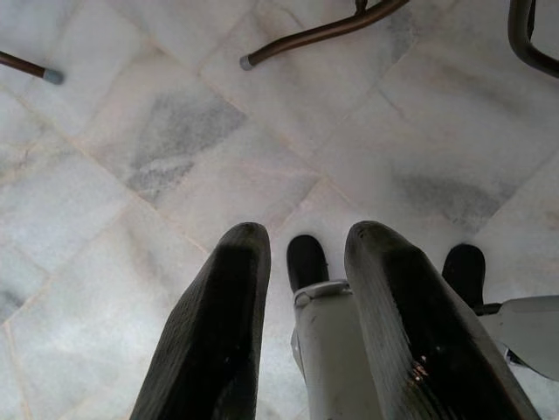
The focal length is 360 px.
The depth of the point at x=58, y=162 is 28 inches.
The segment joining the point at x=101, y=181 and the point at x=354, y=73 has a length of 21 inches.
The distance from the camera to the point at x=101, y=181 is 27 inches.
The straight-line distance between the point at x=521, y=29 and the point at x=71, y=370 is 37 inches.
